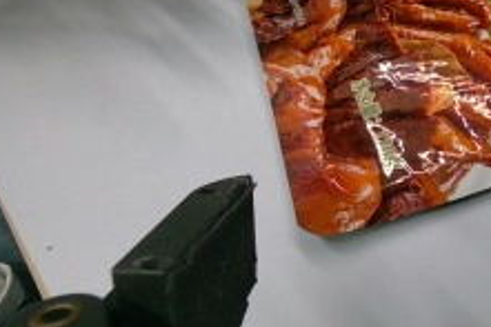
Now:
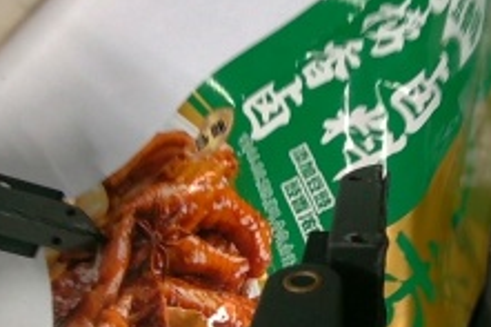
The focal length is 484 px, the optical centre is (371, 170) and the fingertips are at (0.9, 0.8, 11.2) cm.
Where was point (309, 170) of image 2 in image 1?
out of view
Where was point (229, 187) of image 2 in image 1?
out of view
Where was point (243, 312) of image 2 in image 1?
[476, 45]
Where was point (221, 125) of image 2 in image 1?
out of view
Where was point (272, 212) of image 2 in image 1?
out of view
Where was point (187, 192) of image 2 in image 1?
out of view
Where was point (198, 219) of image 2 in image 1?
out of view
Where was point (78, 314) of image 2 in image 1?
[283, 44]
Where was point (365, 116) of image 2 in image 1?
out of view
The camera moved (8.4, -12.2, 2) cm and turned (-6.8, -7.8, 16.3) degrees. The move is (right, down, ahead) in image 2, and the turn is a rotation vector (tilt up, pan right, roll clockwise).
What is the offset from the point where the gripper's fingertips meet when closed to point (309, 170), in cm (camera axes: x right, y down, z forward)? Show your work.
Match in image 1: out of view, so can't triangulate
Estimated depth ≈ 16.3 cm
Right of the camera = (x - centre x) × depth / focal length = (309 - 371) × 16.3 / 484 = -2.1 cm
Down from the camera = (y - centre y) × depth / focal length = (170 - 170) × 16.3 / 484 = 0.0 cm
Offset = (right, down, depth) - fingertips = (-2.1, 0.0, 16.3) - (0.9, 0.8, 11.2) = (-3.0, -0.8, 5.1) cm
Between the fingers? no
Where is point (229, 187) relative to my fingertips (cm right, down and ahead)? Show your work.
Match in image 1: out of view, so can't triangulate
Estimated depth ≈ 17.1 cm
Right of the camera = (x - centre x) × depth / focal length = (229 - 371) × 17.1 / 484 = -5.0 cm
Down from the camera = (y - centre y) × depth / focal length = (187 - 170) × 17.1 / 484 = 0.6 cm
Offset = (right, down, depth) - fingertips = (-5.0, 0.6, 17.1) - (0.9, 0.8, 11.2) = (-5.9, -0.2, 5.9) cm
Between the fingers? no
